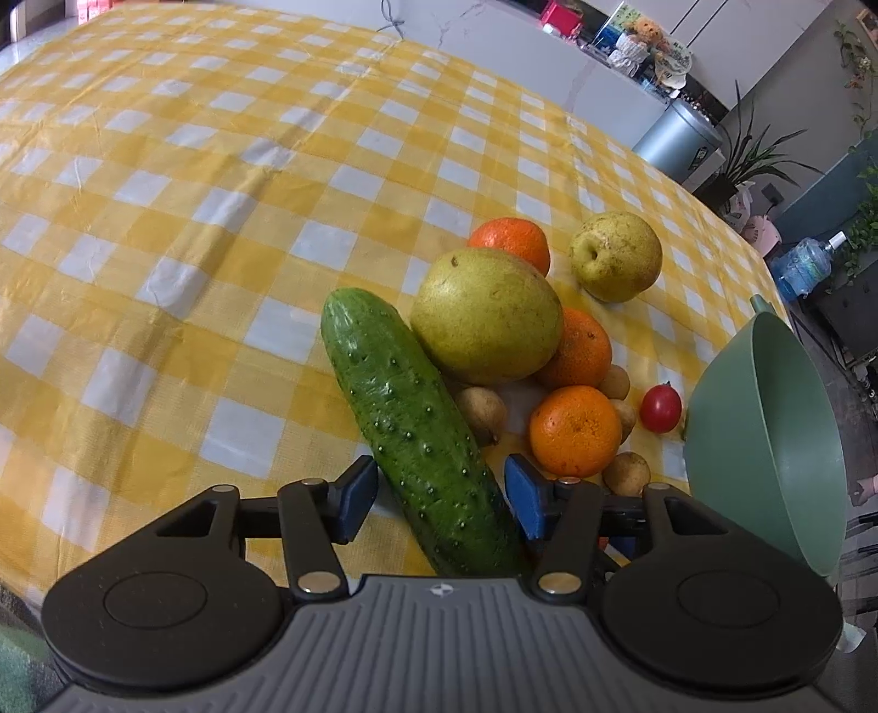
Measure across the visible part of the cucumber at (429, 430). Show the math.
Actual size ~ 3.5 cm
Edge pixels: (375, 459), (460, 415)
Apparent size = sqrt((460 - 375)**2 + (459 - 415)**2) = 96 px
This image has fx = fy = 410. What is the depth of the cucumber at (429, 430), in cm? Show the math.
Depth = focal length * actual size / apparent size = 410 * 3.5 / 96 = 14.9 cm
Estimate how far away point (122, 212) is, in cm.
16.4
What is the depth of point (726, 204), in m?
1.565
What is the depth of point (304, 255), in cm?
19.6
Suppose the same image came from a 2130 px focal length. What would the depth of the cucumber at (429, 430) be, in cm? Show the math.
Depth = focal length * actual size / apparent size = 2130 * 3.5 / 96 = 77.7 cm
